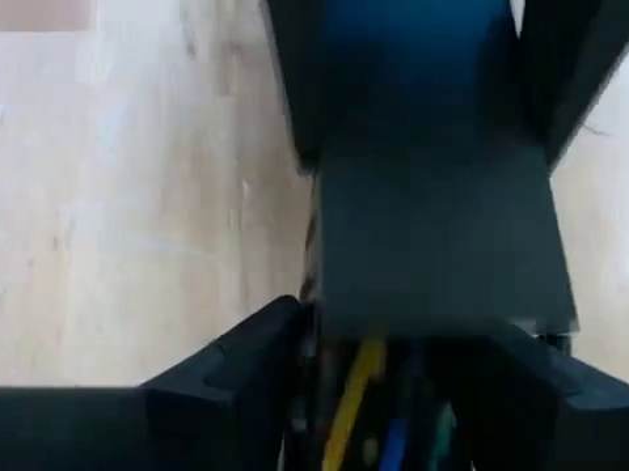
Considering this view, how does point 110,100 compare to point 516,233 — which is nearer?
point 516,233

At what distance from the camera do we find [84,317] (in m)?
0.122

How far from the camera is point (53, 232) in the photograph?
13.2cm

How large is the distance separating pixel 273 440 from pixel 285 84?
0.212 feet

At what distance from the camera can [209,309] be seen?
0.125 metres

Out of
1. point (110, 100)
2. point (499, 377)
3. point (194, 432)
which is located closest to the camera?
point (194, 432)

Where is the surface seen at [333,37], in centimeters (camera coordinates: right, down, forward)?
(0.4, -4.6, 9.7)

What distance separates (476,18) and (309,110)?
5.0 cm

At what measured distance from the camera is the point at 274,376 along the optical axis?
0.074m

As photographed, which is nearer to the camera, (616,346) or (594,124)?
(616,346)

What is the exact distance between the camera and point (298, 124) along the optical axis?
8.3 centimetres

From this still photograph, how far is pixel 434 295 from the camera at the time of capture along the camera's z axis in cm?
7.2

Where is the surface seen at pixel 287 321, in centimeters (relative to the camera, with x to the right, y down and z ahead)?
(-0.5, 1.7, 8.6)

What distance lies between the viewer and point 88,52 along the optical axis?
6.32 inches

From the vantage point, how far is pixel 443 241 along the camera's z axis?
75 mm

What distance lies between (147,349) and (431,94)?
9.9 centimetres

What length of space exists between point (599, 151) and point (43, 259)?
0.631 feet
